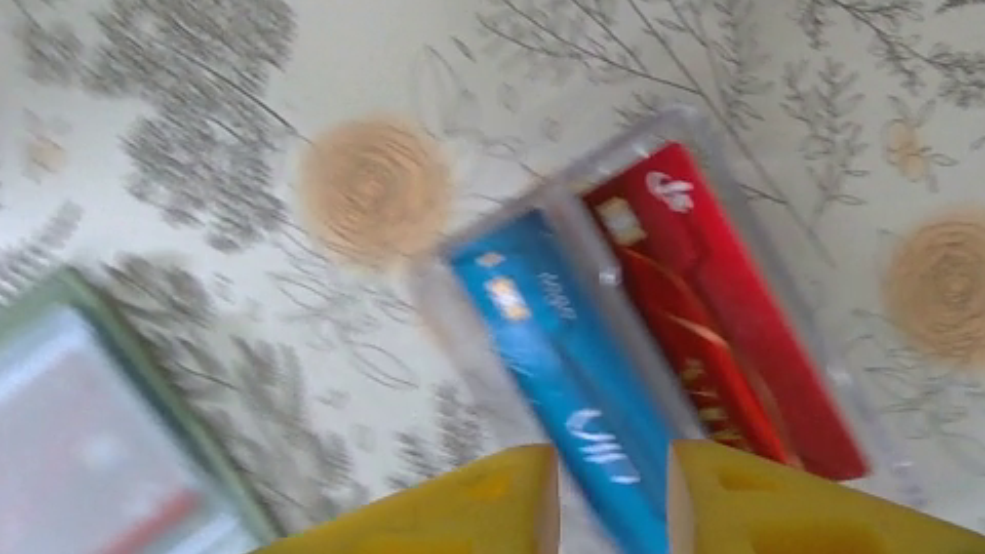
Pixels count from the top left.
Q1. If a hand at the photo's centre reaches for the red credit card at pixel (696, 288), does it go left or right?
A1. Right

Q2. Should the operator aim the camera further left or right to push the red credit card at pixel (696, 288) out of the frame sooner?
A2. Left

